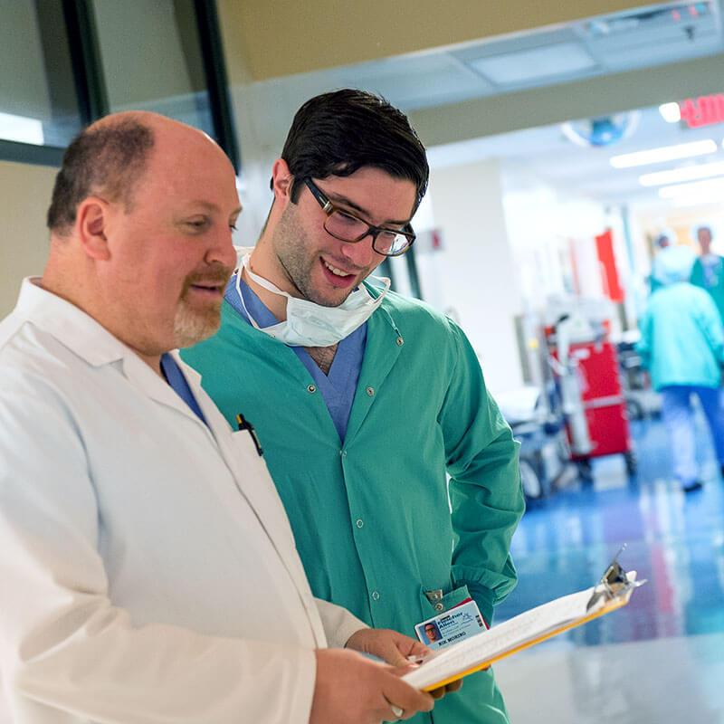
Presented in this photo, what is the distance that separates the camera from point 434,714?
1818 mm

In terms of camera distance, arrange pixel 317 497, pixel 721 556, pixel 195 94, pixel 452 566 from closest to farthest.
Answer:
pixel 317 497, pixel 452 566, pixel 195 94, pixel 721 556

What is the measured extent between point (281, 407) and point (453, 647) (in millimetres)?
571

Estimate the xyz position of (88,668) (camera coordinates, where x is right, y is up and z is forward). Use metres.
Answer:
(-0.27, -0.30, 1.07)

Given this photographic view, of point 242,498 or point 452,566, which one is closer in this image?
point 242,498

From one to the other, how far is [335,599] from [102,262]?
30.2 inches

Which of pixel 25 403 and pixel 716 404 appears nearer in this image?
pixel 25 403

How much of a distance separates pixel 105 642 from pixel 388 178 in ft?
3.16

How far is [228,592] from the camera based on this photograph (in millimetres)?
1242

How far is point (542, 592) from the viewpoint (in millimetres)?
5590

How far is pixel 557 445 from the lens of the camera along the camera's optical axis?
9.59m

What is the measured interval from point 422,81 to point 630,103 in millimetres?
1522

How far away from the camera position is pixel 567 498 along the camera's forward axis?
847 centimetres

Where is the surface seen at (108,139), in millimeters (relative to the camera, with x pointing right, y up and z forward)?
(-292, 256, 1250)

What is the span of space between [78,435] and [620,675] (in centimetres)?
367

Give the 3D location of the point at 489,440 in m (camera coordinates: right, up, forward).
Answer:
(0.24, -0.15, 2.08)

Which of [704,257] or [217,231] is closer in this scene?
[217,231]

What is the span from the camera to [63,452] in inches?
44.4

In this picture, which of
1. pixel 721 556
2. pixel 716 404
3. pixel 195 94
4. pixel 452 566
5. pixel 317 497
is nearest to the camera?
pixel 317 497

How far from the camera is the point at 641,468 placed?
31.4 feet

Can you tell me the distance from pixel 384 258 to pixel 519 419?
6.18m

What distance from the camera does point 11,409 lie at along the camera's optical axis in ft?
3.65

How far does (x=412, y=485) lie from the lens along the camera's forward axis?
1838 millimetres
